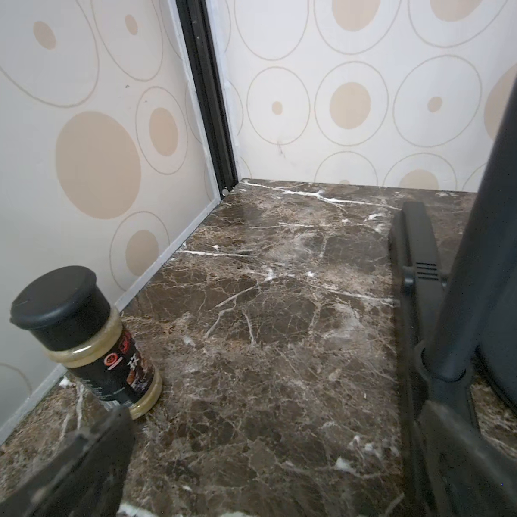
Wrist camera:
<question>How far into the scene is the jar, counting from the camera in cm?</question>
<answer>The jar lies at roughly 15.9 centimetres from the camera.</answer>
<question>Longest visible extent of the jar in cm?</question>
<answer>The longest side of the jar is approximately 10.8 centimetres.</answer>
